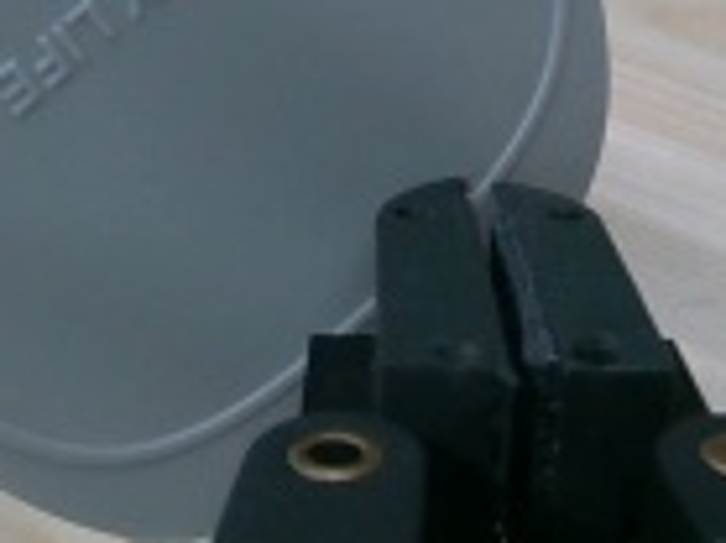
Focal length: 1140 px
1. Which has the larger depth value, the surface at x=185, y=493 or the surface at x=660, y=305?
surface at x=660, y=305
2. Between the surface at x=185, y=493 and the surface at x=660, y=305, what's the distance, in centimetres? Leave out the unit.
12.5
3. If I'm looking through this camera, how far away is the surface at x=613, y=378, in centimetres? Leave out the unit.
7.7
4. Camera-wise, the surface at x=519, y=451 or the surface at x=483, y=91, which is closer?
surface at x=519, y=451
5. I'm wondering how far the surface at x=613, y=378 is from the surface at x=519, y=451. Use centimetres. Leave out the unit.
1.0
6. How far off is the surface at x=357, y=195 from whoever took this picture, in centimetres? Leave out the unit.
11.9
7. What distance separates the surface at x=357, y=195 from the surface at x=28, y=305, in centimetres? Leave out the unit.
3.6
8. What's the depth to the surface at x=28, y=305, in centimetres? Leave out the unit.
10.0
